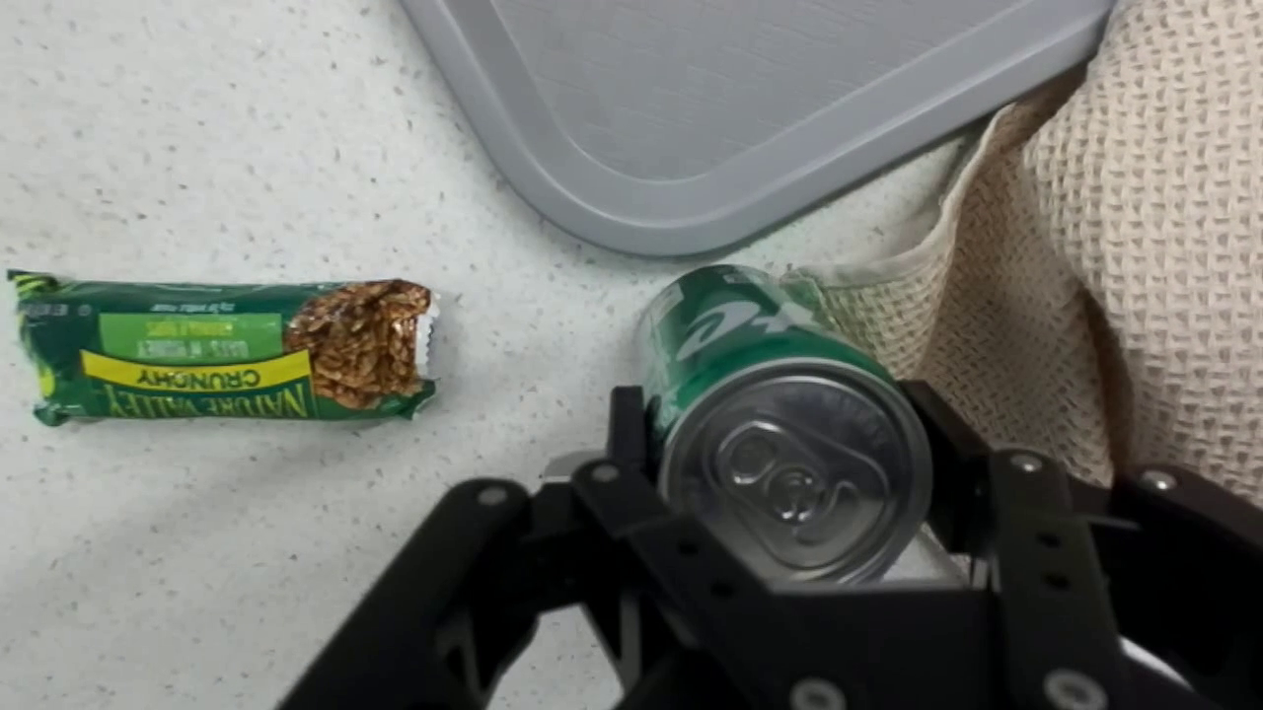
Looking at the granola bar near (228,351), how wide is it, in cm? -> Close to 4 cm.
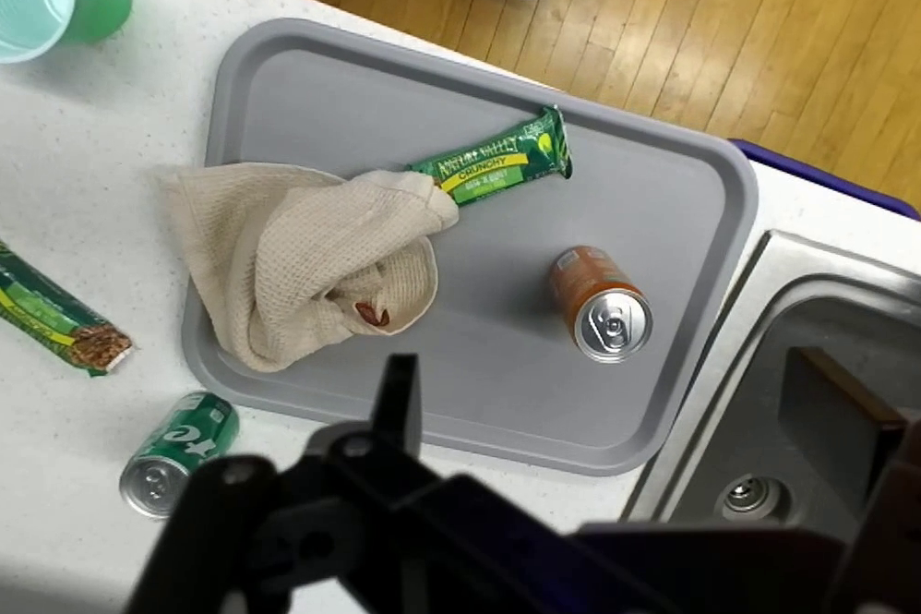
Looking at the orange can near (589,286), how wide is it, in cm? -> Close to 5 cm.
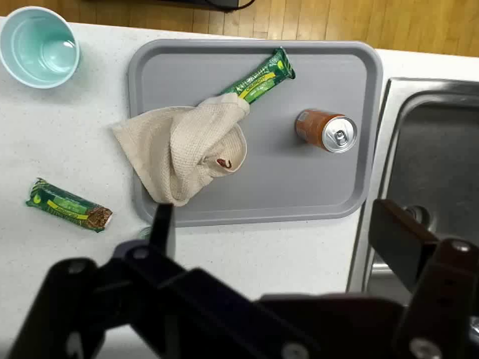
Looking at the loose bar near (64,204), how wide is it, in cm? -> Close to 4 cm.
